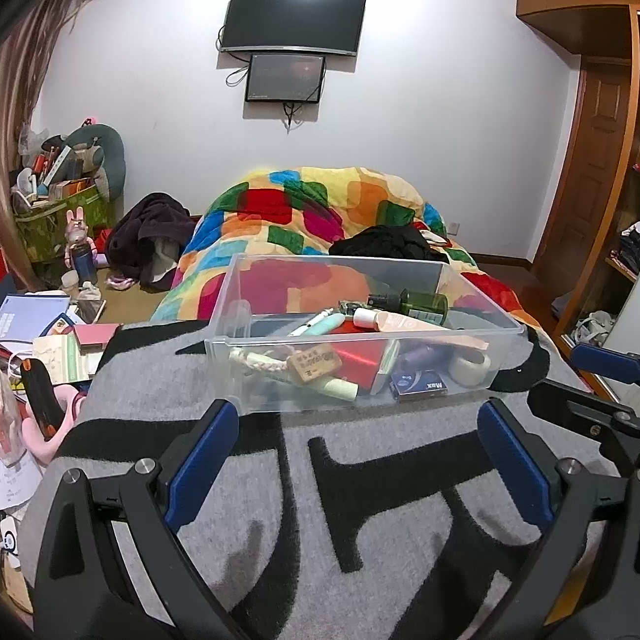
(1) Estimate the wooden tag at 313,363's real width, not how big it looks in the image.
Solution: 3.1 centimeters
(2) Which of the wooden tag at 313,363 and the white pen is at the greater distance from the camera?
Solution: The white pen
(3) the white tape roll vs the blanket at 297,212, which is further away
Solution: The blanket
